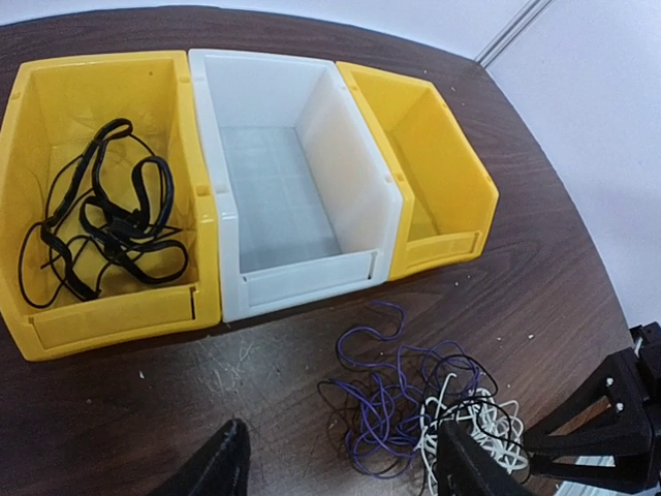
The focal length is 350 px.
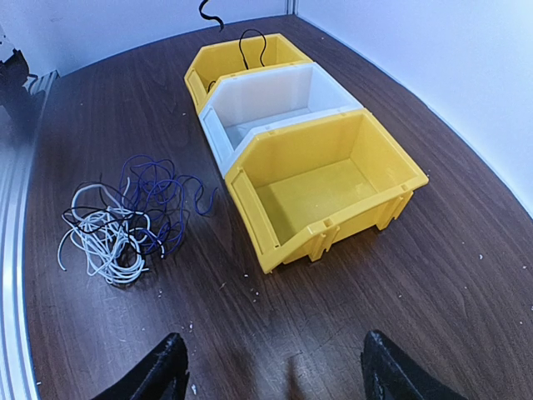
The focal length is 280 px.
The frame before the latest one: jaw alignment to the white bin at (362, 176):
0.013 m to the right; 0.041 m up
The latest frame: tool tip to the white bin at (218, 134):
0.286 m
